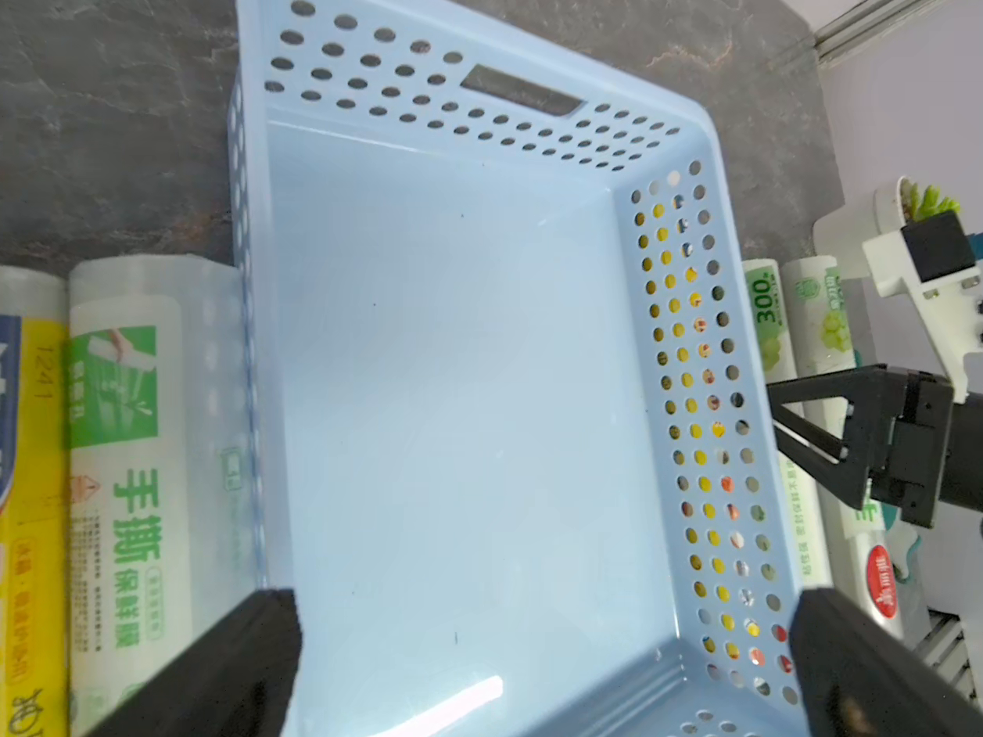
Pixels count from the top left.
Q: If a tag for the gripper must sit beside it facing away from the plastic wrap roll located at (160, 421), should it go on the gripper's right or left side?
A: Right.
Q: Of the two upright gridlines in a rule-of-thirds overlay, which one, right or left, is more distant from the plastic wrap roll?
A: Right.
